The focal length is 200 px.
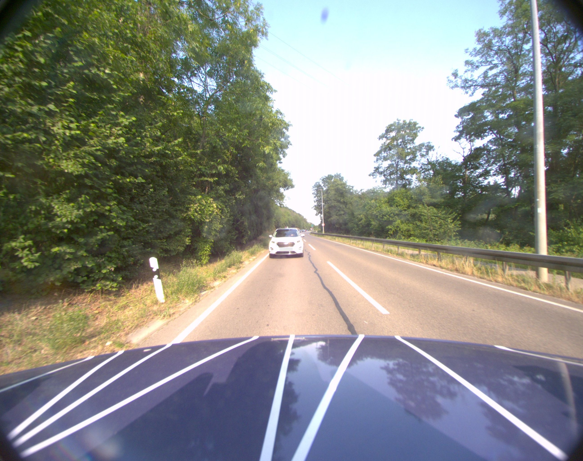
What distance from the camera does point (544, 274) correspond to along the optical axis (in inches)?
187

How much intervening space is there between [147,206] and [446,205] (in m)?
24.3

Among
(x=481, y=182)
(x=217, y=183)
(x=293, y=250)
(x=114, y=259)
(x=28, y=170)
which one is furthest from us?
(x=481, y=182)

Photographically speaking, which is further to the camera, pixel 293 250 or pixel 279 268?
pixel 293 250

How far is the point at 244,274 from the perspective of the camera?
26.1ft

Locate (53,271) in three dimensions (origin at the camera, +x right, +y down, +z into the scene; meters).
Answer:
(-4.27, 0.69, 3.65)

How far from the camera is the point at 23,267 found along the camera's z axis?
3296 millimetres

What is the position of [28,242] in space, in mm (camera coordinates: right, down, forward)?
(-4104, 147, 3180)

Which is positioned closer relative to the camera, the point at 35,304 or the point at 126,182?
the point at 35,304

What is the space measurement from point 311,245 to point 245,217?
377 inches

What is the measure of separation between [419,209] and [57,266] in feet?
74.1

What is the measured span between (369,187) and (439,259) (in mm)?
48483

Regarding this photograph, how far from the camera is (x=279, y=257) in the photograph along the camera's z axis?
1260 centimetres

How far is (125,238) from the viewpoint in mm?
5097

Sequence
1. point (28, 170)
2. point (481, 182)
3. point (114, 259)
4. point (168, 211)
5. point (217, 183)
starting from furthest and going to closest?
point (481, 182) > point (217, 183) > point (168, 211) > point (114, 259) > point (28, 170)

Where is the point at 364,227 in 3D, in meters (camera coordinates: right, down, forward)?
(11.21, -0.92, 32.10)

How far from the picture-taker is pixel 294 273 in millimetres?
7688

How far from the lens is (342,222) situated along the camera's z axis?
1807 inches

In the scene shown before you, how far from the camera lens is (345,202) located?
46.7 metres

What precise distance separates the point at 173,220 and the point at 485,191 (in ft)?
117

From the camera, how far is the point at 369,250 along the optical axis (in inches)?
580

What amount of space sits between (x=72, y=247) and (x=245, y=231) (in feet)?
33.7

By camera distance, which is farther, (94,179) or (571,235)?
(571,235)
